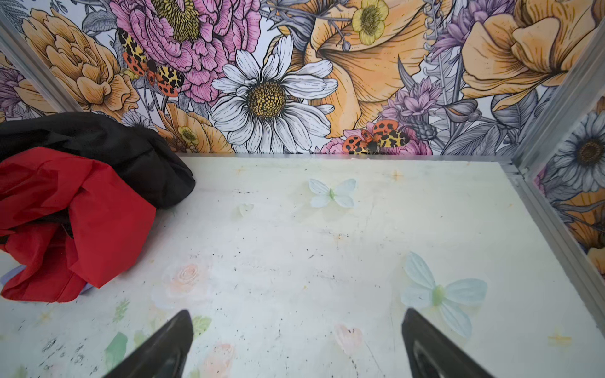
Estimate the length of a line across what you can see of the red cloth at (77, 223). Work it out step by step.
Real span ~ 22.6 cm
Endpoints: (77, 156), (77, 295)
Apparent span = 295 - 156 = 139 px
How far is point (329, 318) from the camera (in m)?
0.297
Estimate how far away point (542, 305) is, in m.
0.271
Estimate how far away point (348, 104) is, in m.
0.472
